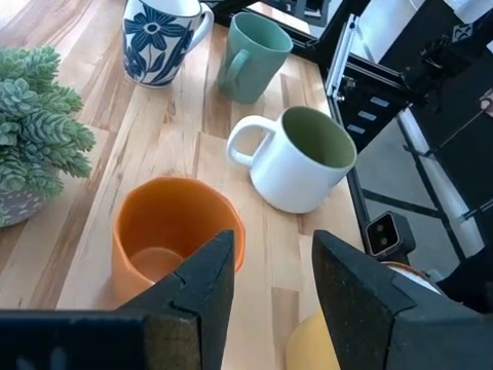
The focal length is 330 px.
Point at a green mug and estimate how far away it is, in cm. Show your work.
Position in the image: (254, 54)
Edges: (222, 93), (271, 20)
Apparent span = √((271 - 222)² + (93 - 20)²) = 88 px
True span ≈ 12.4 cm
Distance from the camera = focal length × true span / apparent span = 330 × 12.4 / 88 = 46.5 cm
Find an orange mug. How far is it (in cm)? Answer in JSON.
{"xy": [174, 239], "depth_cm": 29.5}
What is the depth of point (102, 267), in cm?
27.8
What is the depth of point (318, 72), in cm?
67.4
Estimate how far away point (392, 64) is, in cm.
292.2
